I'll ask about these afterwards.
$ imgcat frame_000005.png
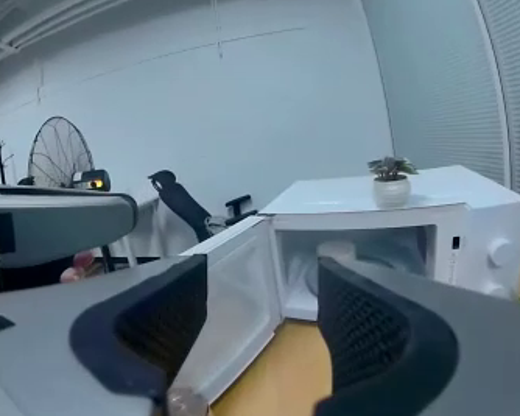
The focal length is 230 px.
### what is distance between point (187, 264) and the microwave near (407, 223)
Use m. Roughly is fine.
0.3

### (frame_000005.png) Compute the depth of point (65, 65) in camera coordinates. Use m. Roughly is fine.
1.9

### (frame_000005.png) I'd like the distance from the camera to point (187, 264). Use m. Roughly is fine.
0.1

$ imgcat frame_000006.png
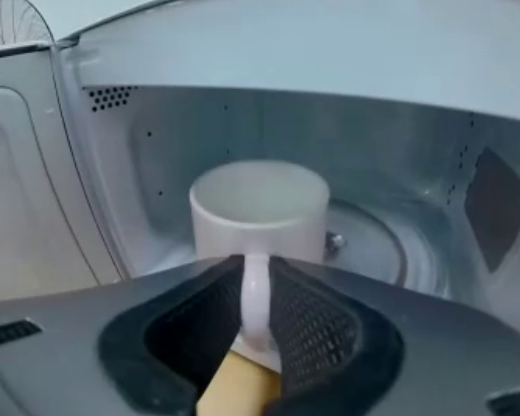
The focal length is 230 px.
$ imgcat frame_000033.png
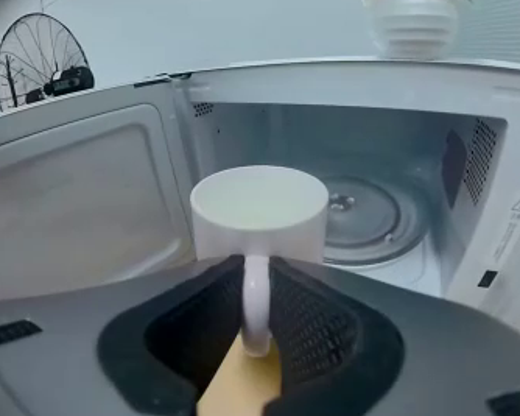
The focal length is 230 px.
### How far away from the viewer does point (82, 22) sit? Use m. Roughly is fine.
1.5

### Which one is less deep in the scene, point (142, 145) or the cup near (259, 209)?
cup near (259, 209)

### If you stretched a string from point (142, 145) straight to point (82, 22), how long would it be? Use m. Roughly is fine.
2.8

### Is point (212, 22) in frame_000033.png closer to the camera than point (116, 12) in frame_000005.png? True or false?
True

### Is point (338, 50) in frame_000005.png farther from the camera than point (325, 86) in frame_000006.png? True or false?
True

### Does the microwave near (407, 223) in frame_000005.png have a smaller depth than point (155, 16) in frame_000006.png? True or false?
False

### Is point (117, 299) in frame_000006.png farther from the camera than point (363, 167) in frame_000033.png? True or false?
False

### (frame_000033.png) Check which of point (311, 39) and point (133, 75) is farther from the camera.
point (133, 75)

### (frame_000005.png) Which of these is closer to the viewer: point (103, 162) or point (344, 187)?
point (344, 187)

